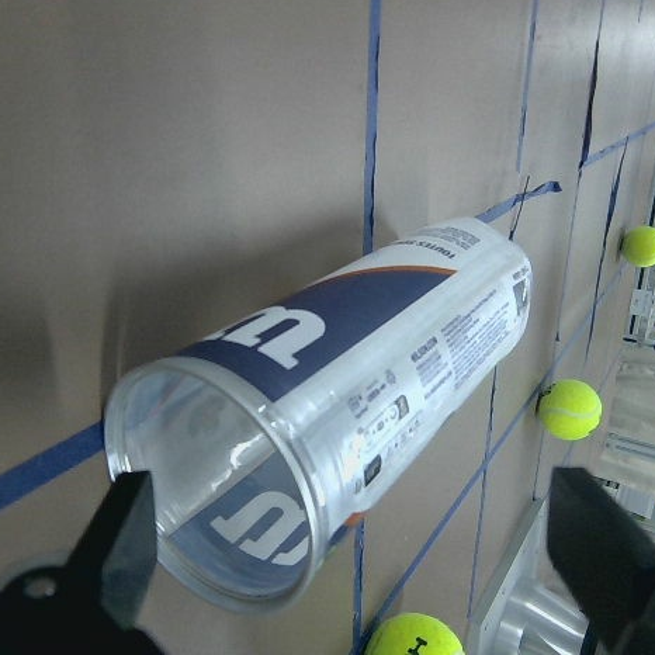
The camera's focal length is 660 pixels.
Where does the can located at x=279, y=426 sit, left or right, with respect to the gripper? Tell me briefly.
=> Left, that's it.
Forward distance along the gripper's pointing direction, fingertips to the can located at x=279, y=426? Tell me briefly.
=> It's 7 mm.
